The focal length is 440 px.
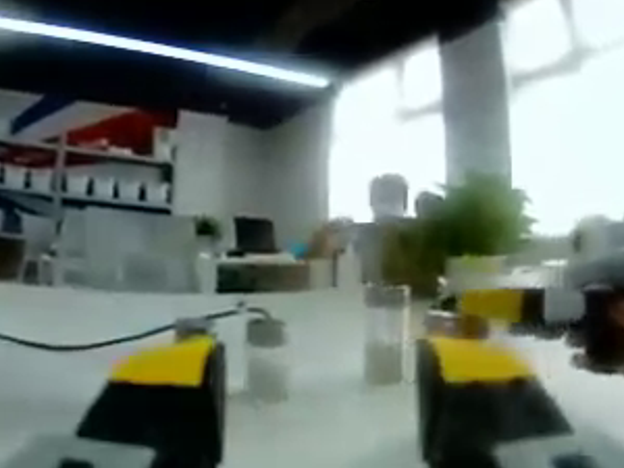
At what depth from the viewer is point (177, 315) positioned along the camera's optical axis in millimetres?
929

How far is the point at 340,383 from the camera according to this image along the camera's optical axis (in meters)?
0.528

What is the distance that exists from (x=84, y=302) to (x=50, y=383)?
557mm

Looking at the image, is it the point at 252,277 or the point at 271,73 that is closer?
the point at 252,277

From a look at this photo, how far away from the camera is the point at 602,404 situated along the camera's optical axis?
14.02 inches

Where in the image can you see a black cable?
(61,346)

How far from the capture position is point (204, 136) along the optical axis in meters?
5.518

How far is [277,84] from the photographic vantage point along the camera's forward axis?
17.451 feet

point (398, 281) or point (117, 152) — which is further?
point (117, 152)

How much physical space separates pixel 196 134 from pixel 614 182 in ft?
15.874

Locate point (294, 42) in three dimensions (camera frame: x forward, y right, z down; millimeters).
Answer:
(4231, -194, -1991)

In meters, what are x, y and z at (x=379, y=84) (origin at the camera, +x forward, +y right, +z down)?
(4.125, 0.681, -1.487)

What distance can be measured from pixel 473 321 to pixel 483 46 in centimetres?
329.2

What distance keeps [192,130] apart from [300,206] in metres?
1.757

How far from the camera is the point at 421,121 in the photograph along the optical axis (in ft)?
11.969

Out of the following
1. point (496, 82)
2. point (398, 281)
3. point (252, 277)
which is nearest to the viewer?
point (398, 281)

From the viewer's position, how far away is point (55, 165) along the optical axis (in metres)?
4.529

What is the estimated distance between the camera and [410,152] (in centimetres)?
377.3
